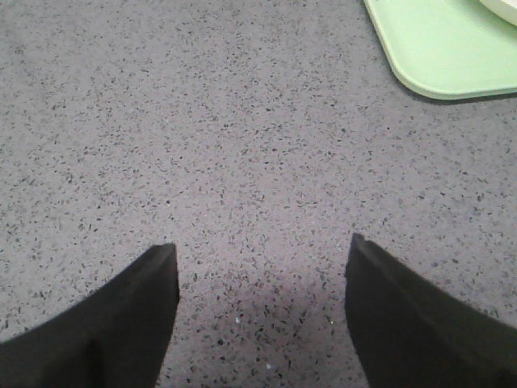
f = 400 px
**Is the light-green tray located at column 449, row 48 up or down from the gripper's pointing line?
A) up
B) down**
A

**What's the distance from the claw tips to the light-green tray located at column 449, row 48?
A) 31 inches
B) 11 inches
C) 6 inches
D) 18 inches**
B

